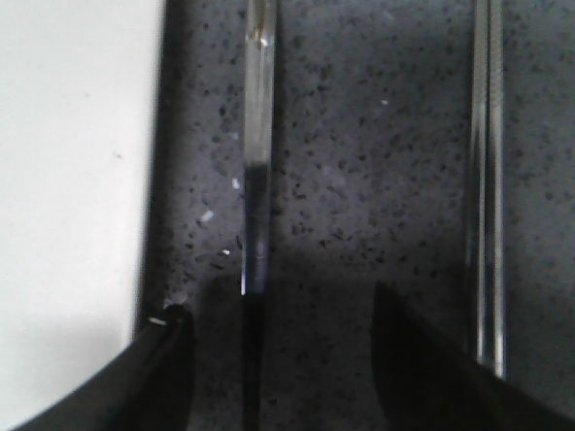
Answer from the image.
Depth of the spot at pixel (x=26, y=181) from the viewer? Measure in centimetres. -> ~13.1 centimetres
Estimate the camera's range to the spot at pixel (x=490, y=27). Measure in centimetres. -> ~13.6 centimetres
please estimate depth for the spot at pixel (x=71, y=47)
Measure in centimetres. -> ~13.2 centimetres
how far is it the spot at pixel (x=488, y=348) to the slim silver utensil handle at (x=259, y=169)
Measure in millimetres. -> ~81 millimetres
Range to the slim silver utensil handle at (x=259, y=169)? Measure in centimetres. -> ~13.5 centimetres
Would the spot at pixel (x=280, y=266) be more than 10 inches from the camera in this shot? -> No
